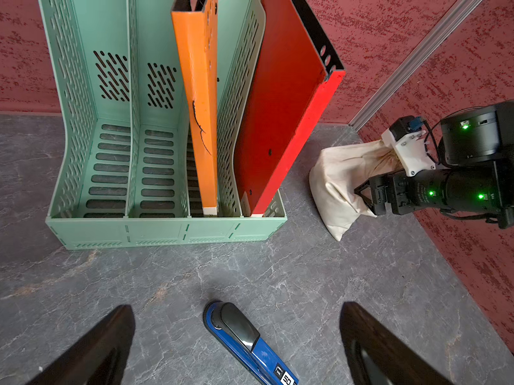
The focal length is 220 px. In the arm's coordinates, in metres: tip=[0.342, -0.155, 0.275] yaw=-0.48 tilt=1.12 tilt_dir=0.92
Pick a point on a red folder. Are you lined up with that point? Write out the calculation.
Red folder: at (300, 68)
Where the gripper would land if lowered vertically: (175, 343)
Gap right in the image ≈ 0.049 m
Gap up in the image ≈ 0.178 m
Image right, in the arm's axes = (cos(yaw), sin(yaw)) = (cos(-0.48), sin(-0.48)) = (0.887, -0.462)
Image up, in the arm's axes = (-sin(yaw), cos(yaw)) = (0.462, 0.887)
Move = gap right · image right + gap up · image up = 0.049 · (0.887, -0.462) + 0.178 · (0.462, 0.887) = (0.126, 0.135) m
Goal = tip + move = (0.342, -0.155) + (0.126, 0.135) = (0.468, -0.020) m
Length of the move = √(0.126² + 0.135²) = 0.185 m
Lined up (within 0.02 m)? 0.185 ≥ 0.02, so no
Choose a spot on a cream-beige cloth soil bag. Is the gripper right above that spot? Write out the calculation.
Cream-beige cloth soil bag: at (345, 165)
Where the gripper would land if lowered vertically: (175, 343)
Gap right in the image ≈ 0.293 m
Gap up in the image ≈ 0.292 m
Image right, in the arm's axes = (cos(yaw), sin(yaw)) = (cos(-0.48), sin(-0.48)) = (0.887, -0.462)
Image up, in the arm's axes = (-sin(yaw), cos(yaw)) = (0.462, 0.887)
Move = gap right · image right + gap up · image up = 0.293 · (0.887, -0.462) + 0.292 · (0.462, 0.887) = (0.395, 0.124) m
Goal = tip + move = (0.342, -0.155) + (0.395, 0.124) = (0.737, -0.031) m
Length of the move = √(0.395² + 0.124²) = 0.414 m
Lined up (within 0.02 m)? 0.414 ≥ 0.02, so no
